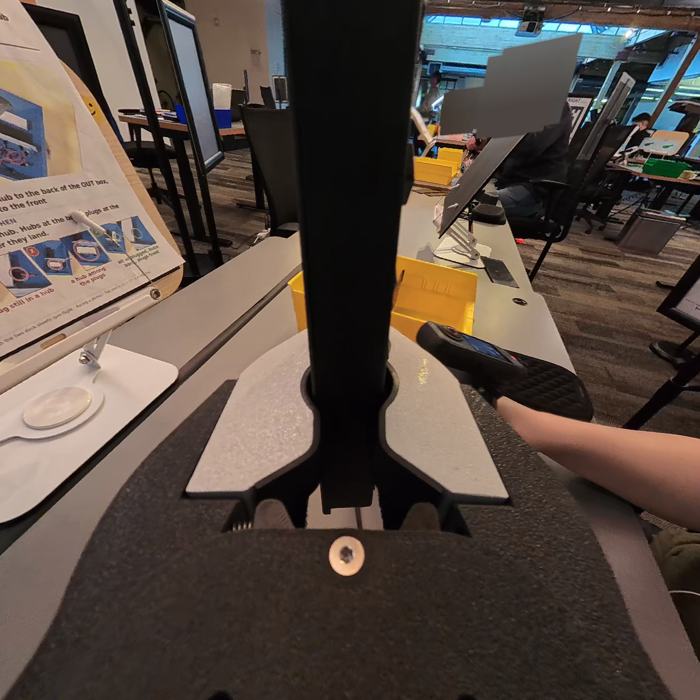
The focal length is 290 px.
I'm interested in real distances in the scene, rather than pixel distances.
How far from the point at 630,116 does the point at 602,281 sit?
15.466 feet

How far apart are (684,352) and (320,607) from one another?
106.29 inches

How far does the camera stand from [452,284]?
563 millimetres

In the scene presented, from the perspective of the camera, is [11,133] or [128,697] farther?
[11,133]

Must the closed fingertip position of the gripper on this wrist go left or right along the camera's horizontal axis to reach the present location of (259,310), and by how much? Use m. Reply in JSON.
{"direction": "left", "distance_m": 0.175}

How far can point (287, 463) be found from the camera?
6.8cm

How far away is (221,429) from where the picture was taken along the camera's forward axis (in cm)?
7.6

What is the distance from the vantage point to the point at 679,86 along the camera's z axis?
15.640 feet

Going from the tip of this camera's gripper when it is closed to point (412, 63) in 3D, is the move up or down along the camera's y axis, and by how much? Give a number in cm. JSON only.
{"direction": "up", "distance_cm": 3.7}

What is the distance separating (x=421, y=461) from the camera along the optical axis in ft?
0.23

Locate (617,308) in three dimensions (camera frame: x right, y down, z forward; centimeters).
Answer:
(205.6, -32.1, 226.1)

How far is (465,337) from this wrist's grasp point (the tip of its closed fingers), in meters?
0.17

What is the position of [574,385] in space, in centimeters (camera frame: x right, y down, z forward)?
(34.9, 5.5, 45.7)

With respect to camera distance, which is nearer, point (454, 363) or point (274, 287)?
point (454, 363)

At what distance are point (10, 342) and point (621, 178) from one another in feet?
17.75

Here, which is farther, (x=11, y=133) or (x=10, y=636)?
(x=11, y=133)

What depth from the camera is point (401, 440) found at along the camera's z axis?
7.5 centimetres

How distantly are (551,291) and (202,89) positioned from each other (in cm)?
257.6

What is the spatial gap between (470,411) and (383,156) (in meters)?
0.07

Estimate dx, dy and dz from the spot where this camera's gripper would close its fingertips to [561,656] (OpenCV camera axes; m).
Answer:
(0.030, 0.050, -0.104)

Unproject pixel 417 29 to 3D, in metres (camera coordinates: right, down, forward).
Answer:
(0.010, -0.048, 0.044)

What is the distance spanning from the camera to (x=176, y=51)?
64.7 cm

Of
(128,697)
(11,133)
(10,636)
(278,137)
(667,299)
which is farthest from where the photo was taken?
(278,137)

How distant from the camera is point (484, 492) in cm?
6.4

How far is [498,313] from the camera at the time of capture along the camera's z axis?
649mm

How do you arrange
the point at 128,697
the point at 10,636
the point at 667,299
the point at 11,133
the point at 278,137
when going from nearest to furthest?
the point at 128,697, the point at 10,636, the point at 11,133, the point at 667,299, the point at 278,137

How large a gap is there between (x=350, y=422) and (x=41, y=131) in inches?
14.91
